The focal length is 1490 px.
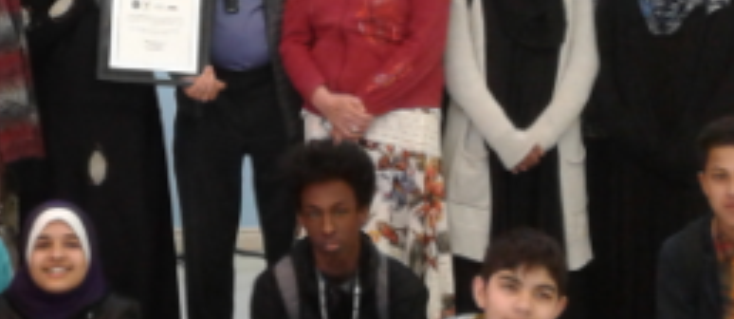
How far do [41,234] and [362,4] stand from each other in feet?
3.59

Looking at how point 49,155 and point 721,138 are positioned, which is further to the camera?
point 49,155

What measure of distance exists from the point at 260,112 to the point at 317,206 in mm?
606

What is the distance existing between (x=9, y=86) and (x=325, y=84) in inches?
32.6

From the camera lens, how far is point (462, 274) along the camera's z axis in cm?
417

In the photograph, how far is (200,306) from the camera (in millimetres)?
4113

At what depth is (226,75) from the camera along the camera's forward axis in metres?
4.08

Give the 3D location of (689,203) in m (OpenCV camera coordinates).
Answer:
(0.86, 0.12, 4.13)

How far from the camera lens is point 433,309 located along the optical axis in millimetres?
3927

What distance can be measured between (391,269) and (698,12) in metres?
1.16

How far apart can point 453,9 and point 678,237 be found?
968 millimetres

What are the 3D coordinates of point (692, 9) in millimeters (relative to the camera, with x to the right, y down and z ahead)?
(854, -395, 4043)

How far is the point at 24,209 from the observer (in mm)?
4084

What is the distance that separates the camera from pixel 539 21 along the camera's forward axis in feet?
13.3

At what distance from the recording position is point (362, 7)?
3.92 metres

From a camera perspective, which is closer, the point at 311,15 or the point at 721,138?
the point at 721,138

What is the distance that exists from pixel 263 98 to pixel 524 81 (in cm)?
71

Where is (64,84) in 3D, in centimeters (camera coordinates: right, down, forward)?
(-82, -20, 397)

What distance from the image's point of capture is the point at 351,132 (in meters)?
3.86

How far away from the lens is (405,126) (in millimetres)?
3913

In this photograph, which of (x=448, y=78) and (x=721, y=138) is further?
(x=448, y=78)
